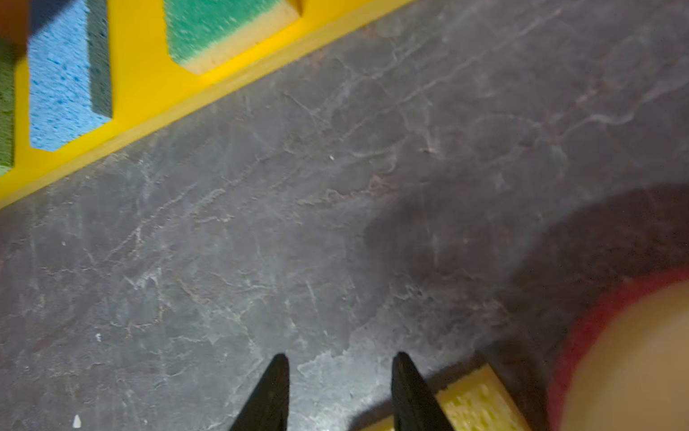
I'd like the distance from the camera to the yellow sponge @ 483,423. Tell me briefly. 107 millimetres, roughly.
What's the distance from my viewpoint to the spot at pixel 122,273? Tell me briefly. 203 millimetres from the camera.
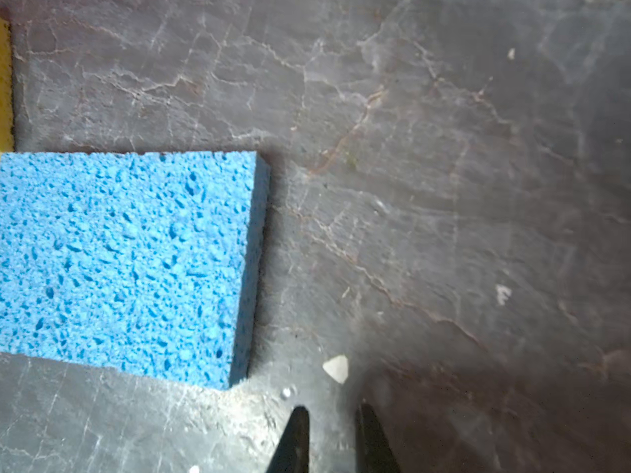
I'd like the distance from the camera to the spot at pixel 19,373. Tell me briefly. 149 millimetres, roughly.
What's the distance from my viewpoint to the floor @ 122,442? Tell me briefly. 132 millimetres from the camera.
